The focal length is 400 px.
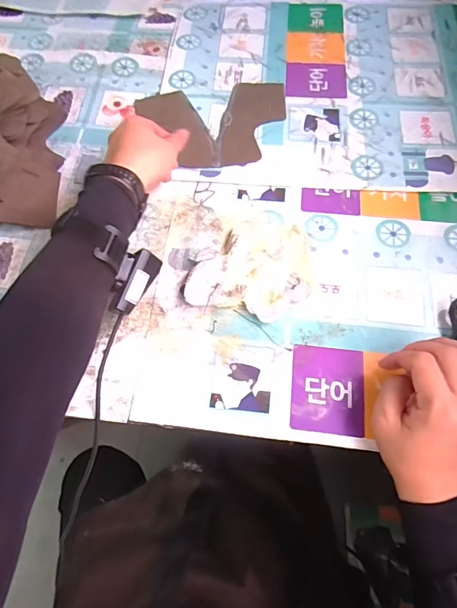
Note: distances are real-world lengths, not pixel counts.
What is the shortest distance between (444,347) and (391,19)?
1.857 ft

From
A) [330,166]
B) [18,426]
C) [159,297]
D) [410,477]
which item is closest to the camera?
[18,426]

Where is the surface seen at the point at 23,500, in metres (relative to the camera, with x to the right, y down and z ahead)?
(-0.139, 0.134, 0.274)

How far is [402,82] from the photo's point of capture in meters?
0.57

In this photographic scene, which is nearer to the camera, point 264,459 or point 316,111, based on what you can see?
point 316,111

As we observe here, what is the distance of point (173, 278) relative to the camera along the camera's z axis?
453 mm

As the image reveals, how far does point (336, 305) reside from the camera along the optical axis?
1.429ft

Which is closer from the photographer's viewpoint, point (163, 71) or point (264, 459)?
point (163, 71)

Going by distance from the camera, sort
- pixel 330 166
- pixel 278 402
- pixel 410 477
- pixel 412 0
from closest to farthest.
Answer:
pixel 410 477
pixel 278 402
pixel 330 166
pixel 412 0

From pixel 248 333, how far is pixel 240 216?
0.493 ft

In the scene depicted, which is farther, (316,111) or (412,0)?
(412,0)

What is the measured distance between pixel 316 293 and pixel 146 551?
1.355ft

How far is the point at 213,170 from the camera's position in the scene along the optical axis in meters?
0.51

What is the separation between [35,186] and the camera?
481mm

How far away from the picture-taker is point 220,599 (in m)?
0.41

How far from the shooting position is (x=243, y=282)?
16.86 inches

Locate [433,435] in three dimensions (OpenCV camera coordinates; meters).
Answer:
(0.160, 0.103, 0.314)

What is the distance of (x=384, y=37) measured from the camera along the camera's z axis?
615 millimetres

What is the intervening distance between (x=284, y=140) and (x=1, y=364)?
0.43 meters

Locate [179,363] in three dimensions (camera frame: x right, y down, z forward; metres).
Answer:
(-0.050, 0.061, 0.413)

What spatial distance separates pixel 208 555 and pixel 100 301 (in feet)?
1.09

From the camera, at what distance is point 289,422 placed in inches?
15.03

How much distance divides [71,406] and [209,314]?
0.17 meters
